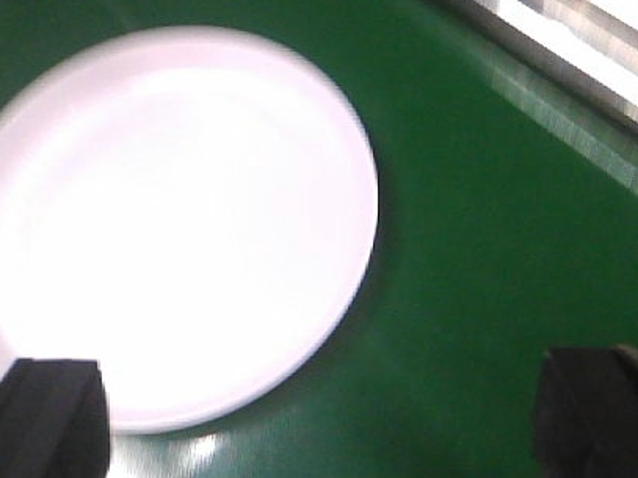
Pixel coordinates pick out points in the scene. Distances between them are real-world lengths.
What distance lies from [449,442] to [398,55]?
0.595 ft

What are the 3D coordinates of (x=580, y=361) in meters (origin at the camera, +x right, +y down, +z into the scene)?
(0.036, 0.017, 0.108)

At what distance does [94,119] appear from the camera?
1.209 feet

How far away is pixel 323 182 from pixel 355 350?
0.076m

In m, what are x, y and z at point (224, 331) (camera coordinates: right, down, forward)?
(-0.039, 0.038, 0.322)

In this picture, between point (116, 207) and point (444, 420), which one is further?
point (116, 207)

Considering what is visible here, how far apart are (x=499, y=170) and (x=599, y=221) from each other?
0.154 feet

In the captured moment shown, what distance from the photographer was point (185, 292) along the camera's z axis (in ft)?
1.088

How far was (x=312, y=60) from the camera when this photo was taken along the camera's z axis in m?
0.375

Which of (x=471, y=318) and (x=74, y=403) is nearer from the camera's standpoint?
(x=74, y=403)

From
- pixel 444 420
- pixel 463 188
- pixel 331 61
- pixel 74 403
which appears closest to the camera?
pixel 74 403

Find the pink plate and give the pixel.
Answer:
(168, 221)

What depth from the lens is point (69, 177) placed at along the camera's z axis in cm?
35.9

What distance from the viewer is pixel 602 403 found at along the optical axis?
0.100 m

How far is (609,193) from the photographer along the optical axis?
330 millimetres

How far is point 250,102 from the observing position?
36.4 centimetres

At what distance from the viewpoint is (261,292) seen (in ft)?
1.072

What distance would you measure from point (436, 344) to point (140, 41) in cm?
20.2
